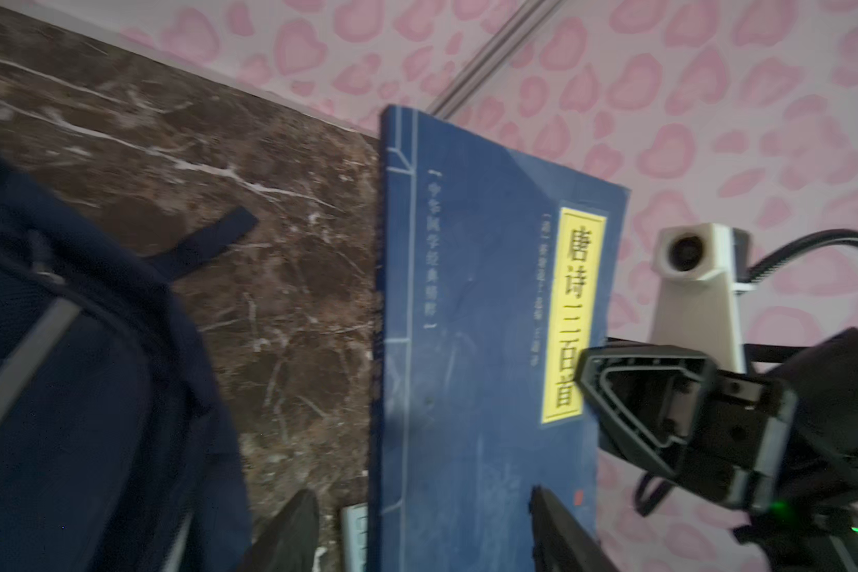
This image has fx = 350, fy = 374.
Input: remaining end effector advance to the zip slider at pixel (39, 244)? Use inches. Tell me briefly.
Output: Still 4.9 inches.
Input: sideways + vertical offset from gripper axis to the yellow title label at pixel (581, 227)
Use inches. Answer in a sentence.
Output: Move the gripper 3.0 inches to the right and 1.9 inches up.
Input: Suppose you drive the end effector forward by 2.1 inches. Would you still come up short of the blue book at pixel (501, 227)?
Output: yes
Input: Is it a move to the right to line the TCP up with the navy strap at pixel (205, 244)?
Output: no
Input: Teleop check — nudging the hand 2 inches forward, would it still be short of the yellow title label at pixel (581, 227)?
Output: yes
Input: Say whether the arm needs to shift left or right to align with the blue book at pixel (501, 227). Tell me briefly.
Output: Should be right.
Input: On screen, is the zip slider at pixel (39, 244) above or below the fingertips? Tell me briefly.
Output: The zip slider at pixel (39, 244) appears above the fingertips in the image.
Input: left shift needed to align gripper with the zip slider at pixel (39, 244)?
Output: yes
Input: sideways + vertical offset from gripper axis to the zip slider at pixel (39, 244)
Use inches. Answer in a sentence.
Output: Aligning the claw with the zip slider at pixel (39, 244) in gripper coordinates takes 8.1 inches to the left and 1.3 inches up.
